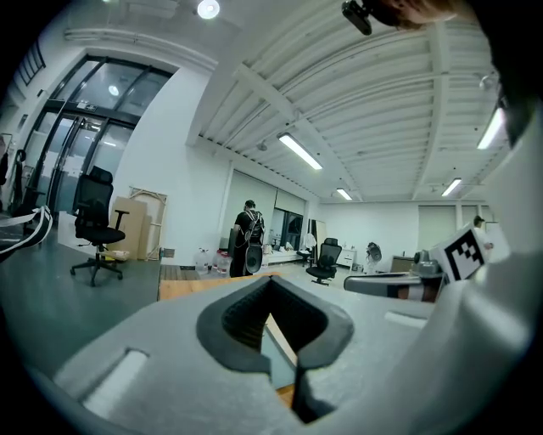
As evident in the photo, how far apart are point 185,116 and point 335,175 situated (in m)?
4.148

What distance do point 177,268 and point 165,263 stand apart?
343mm

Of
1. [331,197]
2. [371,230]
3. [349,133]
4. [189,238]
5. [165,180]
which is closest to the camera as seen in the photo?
[349,133]

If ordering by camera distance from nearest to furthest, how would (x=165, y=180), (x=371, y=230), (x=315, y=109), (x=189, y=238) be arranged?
(x=315, y=109)
(x=165, y=180)
(x=189, y=238)
(x=371, y=230)

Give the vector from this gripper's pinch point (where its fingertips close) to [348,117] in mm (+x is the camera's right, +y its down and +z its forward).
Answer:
(1146, -1530, 1370)

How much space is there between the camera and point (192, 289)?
2.043 feet

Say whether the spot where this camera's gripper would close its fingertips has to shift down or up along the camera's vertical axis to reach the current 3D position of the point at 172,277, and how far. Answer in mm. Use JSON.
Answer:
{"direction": "down", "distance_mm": 926}

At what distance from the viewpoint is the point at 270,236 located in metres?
4.481

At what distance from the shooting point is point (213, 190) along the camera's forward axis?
9.140ft

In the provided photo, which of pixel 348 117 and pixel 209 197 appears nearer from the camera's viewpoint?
pixel 348 117

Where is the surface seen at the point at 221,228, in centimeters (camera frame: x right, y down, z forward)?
(-120.4, 30.0, 291.7)

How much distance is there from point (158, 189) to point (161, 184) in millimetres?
107

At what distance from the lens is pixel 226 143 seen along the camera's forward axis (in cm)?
256.6

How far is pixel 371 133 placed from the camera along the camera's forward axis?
5.326 ft

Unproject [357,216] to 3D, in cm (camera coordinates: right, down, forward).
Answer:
(353.7, 2.9, 469.9)

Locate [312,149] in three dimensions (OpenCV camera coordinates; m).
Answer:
(0.865, -1.405, 2.462)

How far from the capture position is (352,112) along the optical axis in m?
1.367

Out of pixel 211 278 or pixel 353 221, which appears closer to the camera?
pixel 211 278

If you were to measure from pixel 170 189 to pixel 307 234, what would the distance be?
466.2 centimetres

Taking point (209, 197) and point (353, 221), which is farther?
point (353, 221)

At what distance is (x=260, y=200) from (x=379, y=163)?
333.9 cm

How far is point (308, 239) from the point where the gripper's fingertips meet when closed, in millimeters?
5114

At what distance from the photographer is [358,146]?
202.8cm

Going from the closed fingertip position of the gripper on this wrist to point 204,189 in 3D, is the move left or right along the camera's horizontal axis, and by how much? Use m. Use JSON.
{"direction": "left", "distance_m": 1.501}

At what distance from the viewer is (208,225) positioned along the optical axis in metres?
2.720

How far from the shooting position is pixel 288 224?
194.36 inches

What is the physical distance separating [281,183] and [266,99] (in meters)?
2.972
